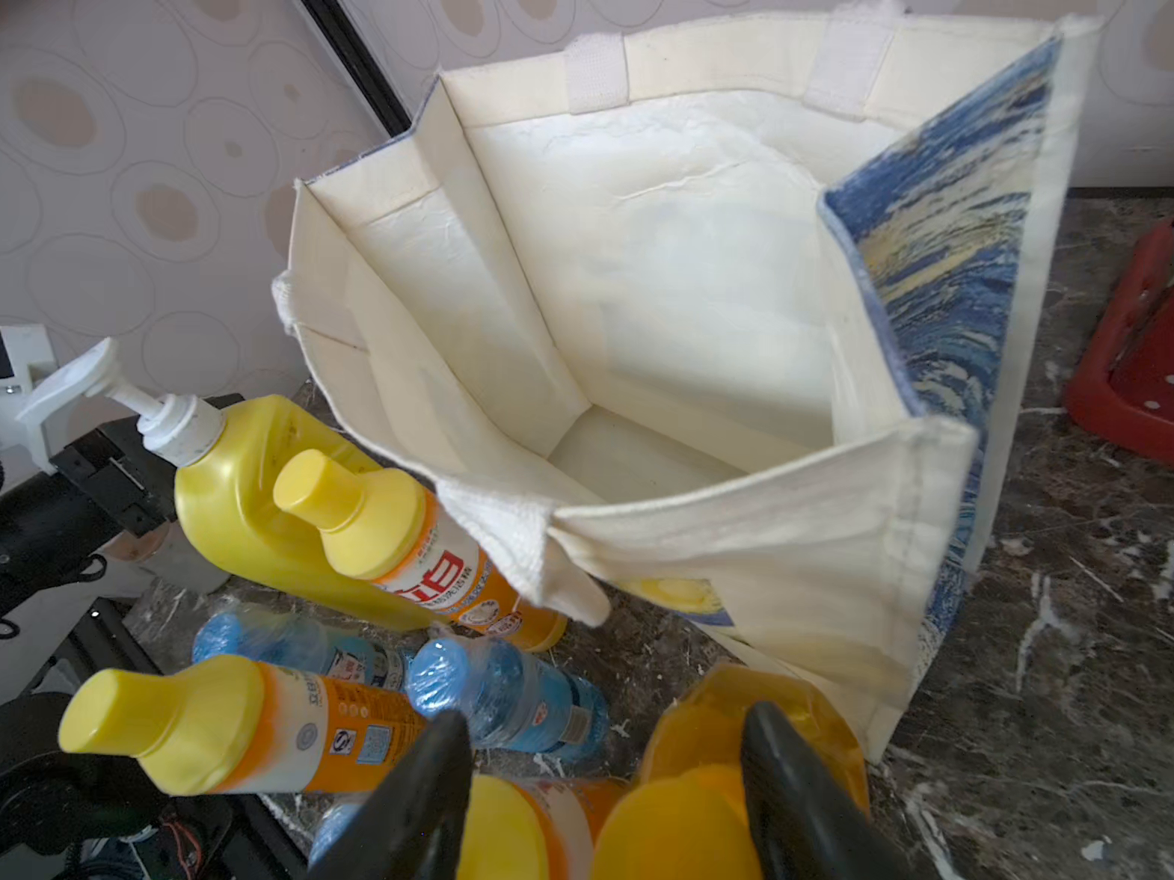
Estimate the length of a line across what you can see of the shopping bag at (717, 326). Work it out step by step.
True span ~ 33.6 cm
Opposite edges: (293, 229), (1020, 396)
Apparent span = sqrt((1020 - 293)**2 + (396 - 229)**2) = 746 px
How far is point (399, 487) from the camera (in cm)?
25.0
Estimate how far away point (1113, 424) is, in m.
0.313
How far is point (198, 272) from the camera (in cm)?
63.6
